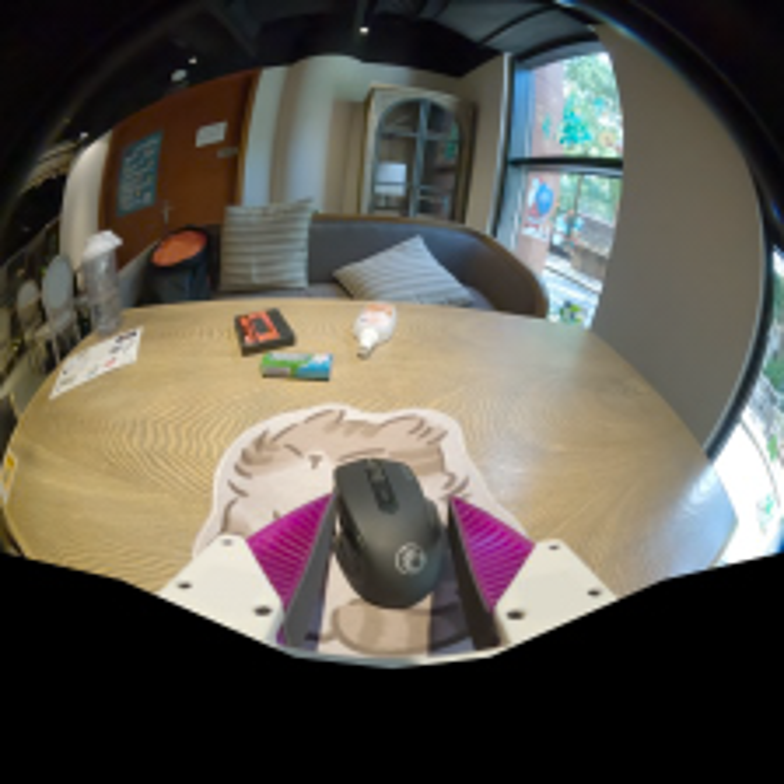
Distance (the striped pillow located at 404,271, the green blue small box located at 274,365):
98.3 centimeters
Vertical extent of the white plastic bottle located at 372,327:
2.6 centimeters
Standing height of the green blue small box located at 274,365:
2.3 centimeters
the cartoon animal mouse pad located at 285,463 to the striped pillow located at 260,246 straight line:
123.4 centimeters
